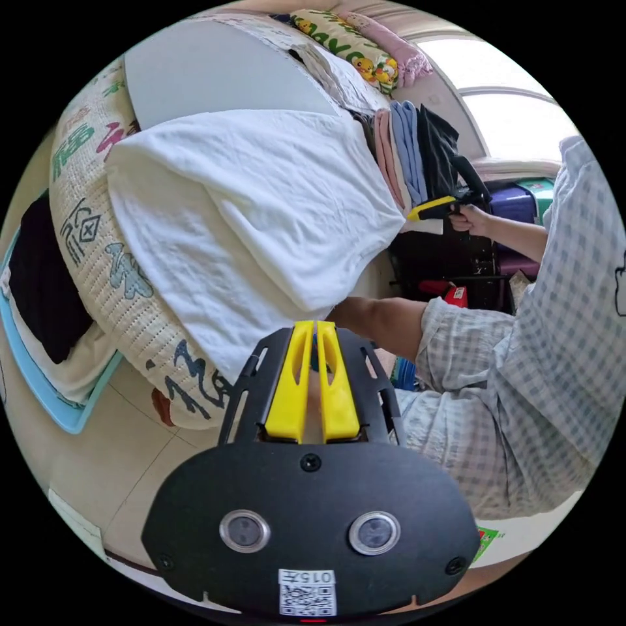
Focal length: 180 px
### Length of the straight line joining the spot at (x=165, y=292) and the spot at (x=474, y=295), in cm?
158.8

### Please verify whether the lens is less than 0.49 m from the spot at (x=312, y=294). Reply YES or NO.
YES

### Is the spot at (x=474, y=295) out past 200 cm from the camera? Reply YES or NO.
NO

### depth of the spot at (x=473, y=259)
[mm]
917

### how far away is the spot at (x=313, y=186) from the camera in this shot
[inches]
9.3

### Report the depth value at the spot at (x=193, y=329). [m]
0.163

